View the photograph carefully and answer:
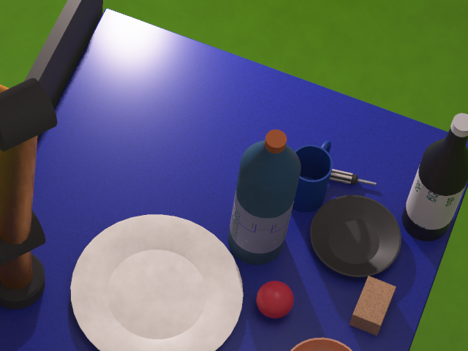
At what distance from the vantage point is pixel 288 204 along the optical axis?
2430 mm

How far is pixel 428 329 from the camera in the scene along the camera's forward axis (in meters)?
3.51

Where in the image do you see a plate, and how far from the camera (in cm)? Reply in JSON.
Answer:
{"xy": [156, 287], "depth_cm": 253.8}

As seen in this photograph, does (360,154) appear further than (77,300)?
Yes

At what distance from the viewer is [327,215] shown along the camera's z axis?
261.1 cm

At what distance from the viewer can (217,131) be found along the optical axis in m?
2.69

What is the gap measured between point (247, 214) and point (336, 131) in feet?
1.06

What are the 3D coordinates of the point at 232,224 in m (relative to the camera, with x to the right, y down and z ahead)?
(-0.003, 0.074, 2.528)

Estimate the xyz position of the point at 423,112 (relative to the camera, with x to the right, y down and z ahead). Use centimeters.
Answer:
(42.9, -14.2, 377.2)

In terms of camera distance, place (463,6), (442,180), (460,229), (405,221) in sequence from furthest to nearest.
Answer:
(463,6) > (460,229) > (405,221) > (442,180)

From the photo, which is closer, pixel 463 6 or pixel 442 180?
pixel 442 180

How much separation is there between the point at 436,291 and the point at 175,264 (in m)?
1.13

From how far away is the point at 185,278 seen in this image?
2549 mm

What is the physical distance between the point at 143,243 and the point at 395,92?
1.36 meters

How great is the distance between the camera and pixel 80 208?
2.60m

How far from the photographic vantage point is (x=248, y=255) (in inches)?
100.46

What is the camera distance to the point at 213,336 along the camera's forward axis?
2.50 meters

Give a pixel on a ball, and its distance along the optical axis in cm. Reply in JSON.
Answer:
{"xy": [275, 299], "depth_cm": 248.8}

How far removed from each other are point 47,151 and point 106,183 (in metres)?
0.11
